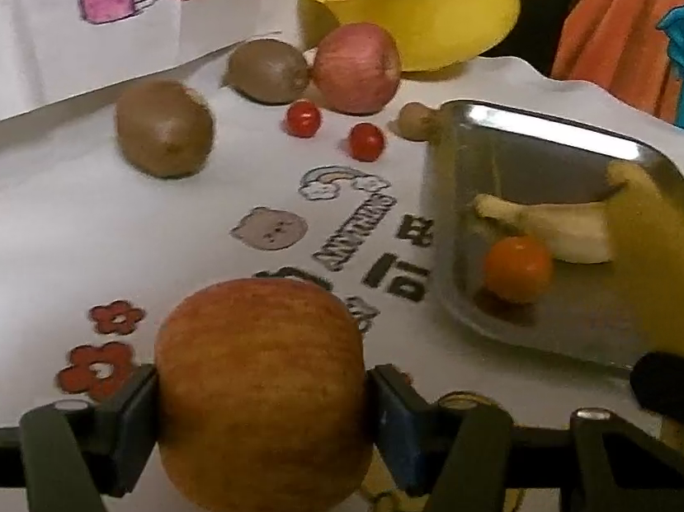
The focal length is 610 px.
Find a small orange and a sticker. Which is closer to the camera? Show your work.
Small orange: pixel (518, 266), depth ≈ 26.1 cm
Sticker: pixel (266, 228), depth ≈ 31.1 cm
Comparison: 26.1 < 31.1
Answer: small orange
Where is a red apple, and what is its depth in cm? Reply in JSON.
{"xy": [261, 363], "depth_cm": 12.7}
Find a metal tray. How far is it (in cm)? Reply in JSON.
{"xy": [487, 147], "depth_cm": 43.6}
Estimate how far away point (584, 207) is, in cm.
30.7
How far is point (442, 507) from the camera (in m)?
0.069
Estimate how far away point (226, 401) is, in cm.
12.4
